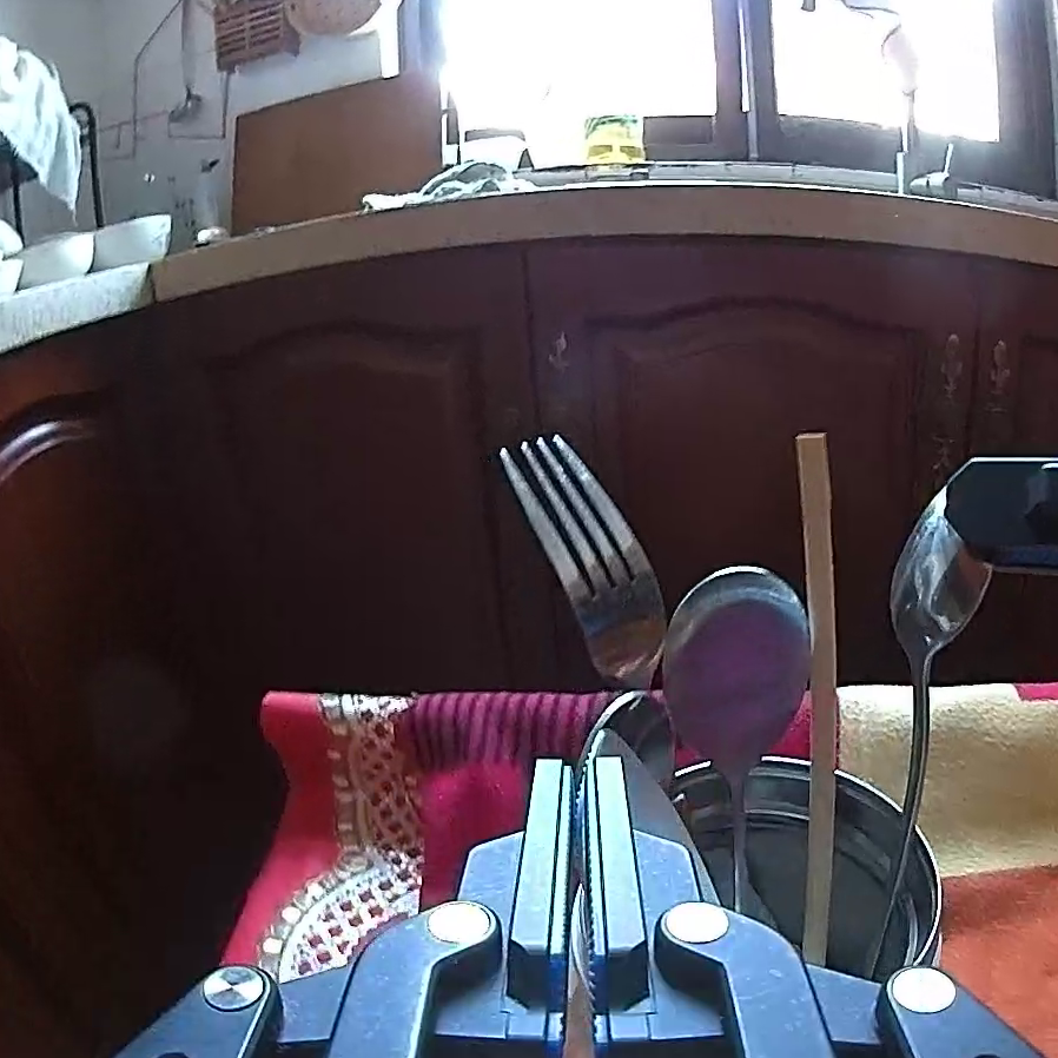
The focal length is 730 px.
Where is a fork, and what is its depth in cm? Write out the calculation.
Location: (612, 586)
Endpoints: (557, 576), (635, 539)
Size in the image = sqrt((635 - 557)^2 + (576 - 539)^2) = 86 px
Real size: about 2.0 cm
Depth = focal length * real size / size in the image = 730 * 2.0 / 86 = 17.0 cm
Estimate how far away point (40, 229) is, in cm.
84.6
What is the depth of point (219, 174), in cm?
96.4
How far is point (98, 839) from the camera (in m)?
0.569
